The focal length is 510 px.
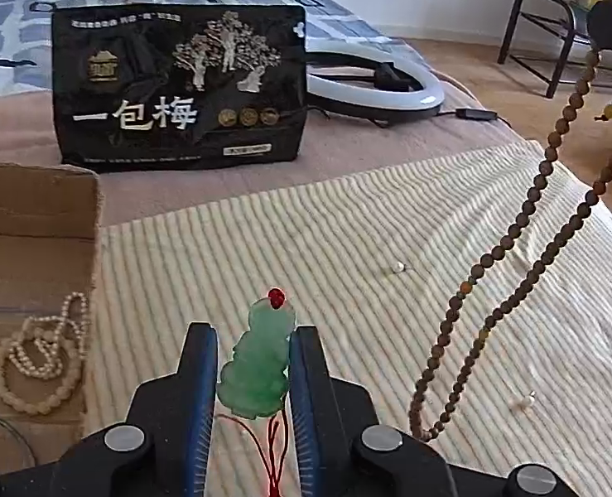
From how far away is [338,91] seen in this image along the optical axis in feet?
1.885

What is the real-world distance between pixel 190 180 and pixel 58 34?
0.592ft

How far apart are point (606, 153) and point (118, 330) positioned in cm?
171.8

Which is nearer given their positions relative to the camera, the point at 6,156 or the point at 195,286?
the point at 195,286

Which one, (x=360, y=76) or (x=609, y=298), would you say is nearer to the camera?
(x=609, y=298)

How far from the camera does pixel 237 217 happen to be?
42.2cm

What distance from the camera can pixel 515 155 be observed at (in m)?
0.601

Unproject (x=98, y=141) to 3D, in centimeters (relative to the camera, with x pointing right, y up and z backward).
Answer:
(-18.5, 9.5, -42.3)

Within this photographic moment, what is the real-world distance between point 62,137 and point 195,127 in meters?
0.123

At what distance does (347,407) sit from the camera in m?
0.090

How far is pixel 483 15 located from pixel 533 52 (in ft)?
1.088

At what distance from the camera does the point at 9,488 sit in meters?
0.066

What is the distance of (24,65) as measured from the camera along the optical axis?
1.971 feet

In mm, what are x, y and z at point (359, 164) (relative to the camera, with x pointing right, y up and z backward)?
(56, 87, -526)

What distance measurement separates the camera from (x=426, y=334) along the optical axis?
0.362 metres

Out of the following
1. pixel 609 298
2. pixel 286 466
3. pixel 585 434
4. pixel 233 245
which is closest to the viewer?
pixel 286 466

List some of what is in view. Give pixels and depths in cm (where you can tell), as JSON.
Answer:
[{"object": "green jade pendant", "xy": [260, 367], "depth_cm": 12.0}, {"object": "white ring light", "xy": [374, 86]}, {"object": "black snack bag", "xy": [177, 98], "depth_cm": 43.7}, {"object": "pearl bracelet", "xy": [45, 360]}]

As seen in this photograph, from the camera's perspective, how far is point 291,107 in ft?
1.544
